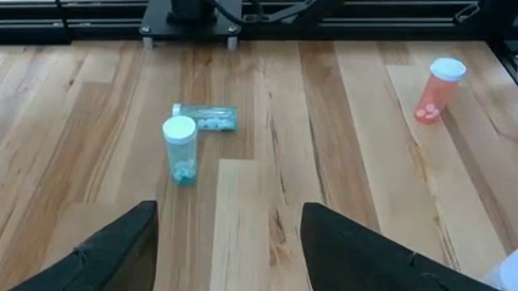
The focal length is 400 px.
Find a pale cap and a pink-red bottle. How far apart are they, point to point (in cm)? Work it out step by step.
Pale cap: at (179, 127), depth ≈ 31.8 cm
Pink-red bottle: at (434, 89), depth ≈ 36.6 cm
Difference in the image plane ≈ 23.8 cm
Depth difference = 36.6 - 31.8 = 4.8 cm
Straight-line distance = sqrt(difference in the image plane^2 + depth difference^2) = sqrt(23.8^2 + 4.8^2) = 24.3 cm
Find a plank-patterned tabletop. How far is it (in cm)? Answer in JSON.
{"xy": [28, 174], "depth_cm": 37.2}
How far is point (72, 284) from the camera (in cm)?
6.2
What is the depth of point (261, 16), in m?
0.496
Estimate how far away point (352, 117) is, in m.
0.402
